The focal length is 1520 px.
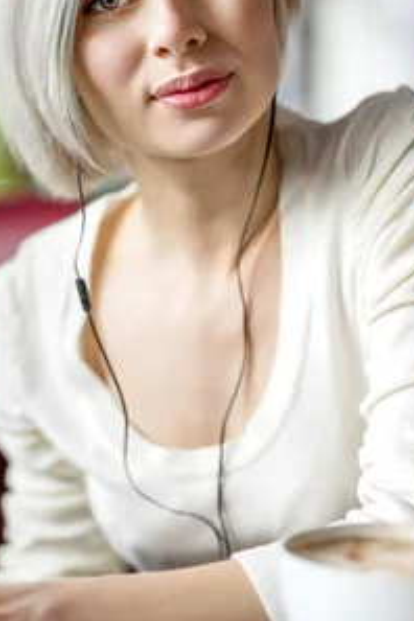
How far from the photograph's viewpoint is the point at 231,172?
1525 millimetres

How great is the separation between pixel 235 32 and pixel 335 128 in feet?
0.61

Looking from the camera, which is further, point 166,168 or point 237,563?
point 166,168

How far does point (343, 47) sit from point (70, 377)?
3.16 m

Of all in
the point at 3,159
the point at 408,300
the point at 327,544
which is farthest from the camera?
the point at 3,159

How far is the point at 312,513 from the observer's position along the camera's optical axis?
1.44 meters

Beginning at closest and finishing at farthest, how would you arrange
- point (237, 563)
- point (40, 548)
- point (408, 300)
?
1. point (237, 563)
2. point (408, 300)
3. point (40, 548)

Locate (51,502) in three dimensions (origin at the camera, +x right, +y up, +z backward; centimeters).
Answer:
(-16, -20, -158)

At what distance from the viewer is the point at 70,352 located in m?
1.54

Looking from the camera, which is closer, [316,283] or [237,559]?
[237,559]

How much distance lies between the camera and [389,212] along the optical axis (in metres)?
1.39

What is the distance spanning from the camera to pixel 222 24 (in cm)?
139

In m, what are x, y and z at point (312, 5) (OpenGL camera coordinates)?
(0.31, 0.89, -4.51)

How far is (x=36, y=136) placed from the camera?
1549mm

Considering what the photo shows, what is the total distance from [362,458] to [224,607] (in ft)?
0.78

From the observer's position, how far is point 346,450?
1437 millimetres

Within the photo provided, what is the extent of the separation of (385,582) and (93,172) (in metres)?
0.91

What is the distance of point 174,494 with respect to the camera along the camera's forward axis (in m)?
1.45

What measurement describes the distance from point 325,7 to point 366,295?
3.26 meters

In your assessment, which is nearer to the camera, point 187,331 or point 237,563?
point 237,563

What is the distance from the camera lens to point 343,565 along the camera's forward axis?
0.85 m

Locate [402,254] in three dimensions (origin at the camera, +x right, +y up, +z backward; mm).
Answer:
(172, 50, -1357)

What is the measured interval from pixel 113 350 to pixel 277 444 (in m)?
0.22
